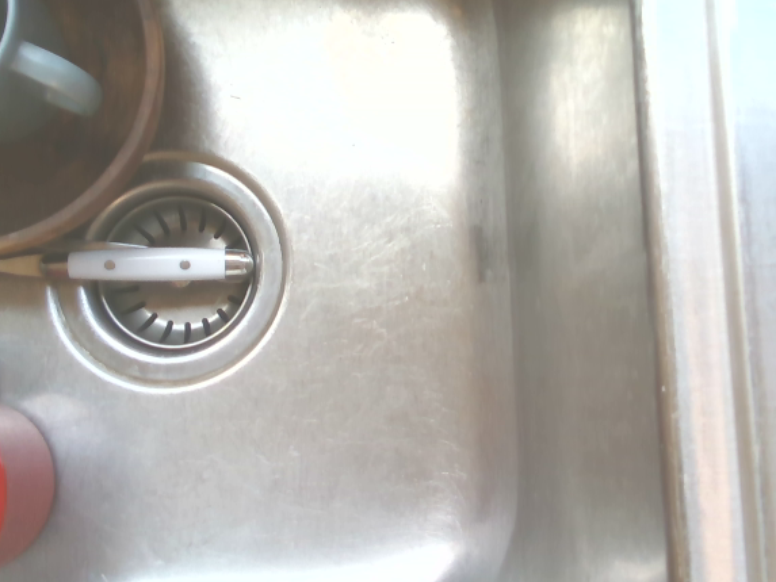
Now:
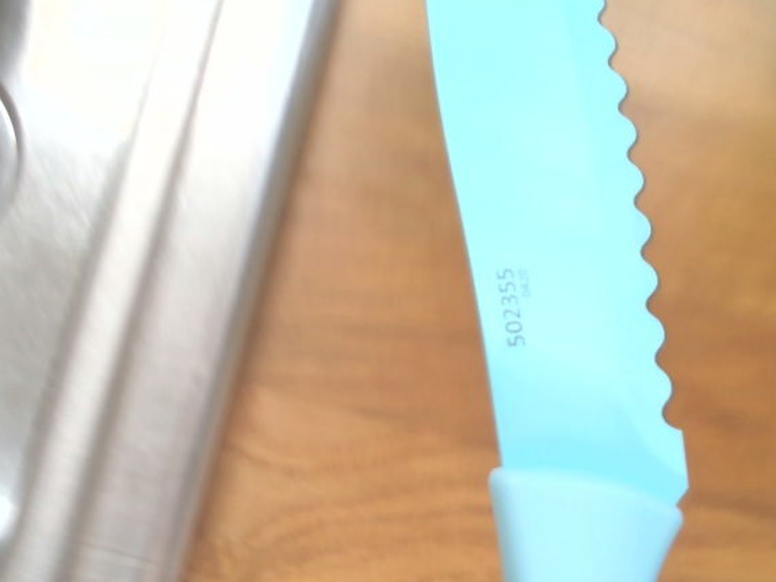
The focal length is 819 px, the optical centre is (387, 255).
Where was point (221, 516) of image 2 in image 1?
out of view
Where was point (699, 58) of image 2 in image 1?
out of view
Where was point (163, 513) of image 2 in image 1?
out of view
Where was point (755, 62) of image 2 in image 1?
out of view
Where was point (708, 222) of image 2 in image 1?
out of view
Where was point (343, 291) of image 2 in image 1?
out of view
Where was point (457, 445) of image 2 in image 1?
out of view
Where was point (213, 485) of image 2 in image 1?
out of view
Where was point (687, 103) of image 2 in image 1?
out of view
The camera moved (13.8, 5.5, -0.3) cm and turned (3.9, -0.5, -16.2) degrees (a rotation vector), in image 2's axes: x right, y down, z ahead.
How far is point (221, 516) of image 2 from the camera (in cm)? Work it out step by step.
In image 1: out of view, so can't triangulate
Estimated depth ≈ 20.3 cm
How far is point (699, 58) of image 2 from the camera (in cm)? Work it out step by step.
In image 1: out of view, so can't triangulate
Estimated depth ≈ 21.9 cm
